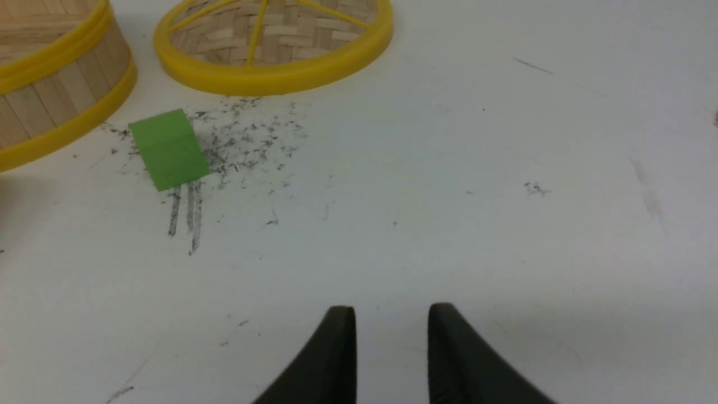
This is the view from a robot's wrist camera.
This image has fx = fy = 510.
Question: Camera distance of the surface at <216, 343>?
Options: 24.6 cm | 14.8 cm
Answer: 24.6 cm

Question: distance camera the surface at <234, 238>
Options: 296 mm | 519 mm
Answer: 296 mm

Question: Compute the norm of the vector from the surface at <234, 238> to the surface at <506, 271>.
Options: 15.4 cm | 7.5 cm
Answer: 15.4 cm

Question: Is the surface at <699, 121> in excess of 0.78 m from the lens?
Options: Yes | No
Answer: No

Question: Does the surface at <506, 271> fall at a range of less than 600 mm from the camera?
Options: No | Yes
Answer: Yes

